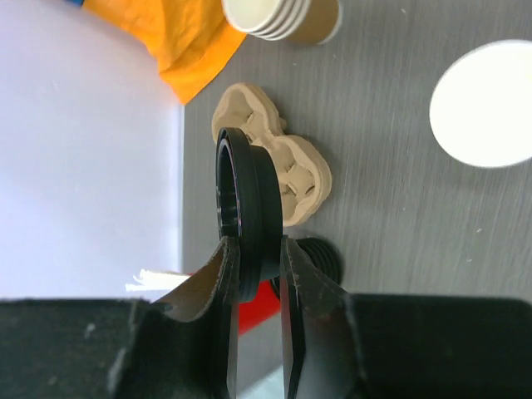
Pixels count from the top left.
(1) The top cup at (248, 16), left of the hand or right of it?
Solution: left
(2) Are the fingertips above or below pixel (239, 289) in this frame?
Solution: above
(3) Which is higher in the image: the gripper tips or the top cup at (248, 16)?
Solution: the top cup at (248, 16)
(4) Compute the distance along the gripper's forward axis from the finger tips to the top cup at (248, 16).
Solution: about 11.1 in
